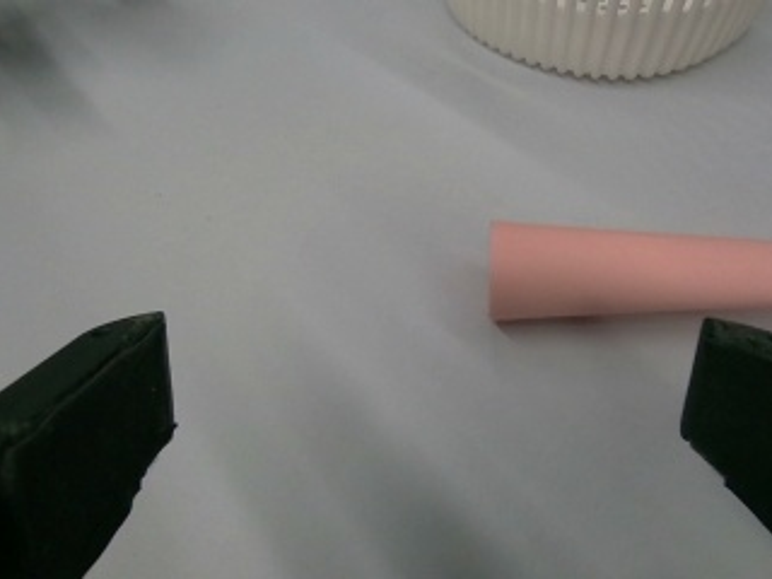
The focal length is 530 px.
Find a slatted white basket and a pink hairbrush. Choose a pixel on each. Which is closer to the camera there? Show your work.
Slatted white basket: at (613, 39), depth: about 21.0 cm
Pink hairbrush: at (568, 271), depth: about 14.8 cm
Comparison: 14.8 < 21.0
Closer to the camera: pink hairbrush
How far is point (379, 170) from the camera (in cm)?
21.7
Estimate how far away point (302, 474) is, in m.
0.151
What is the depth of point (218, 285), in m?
0.194
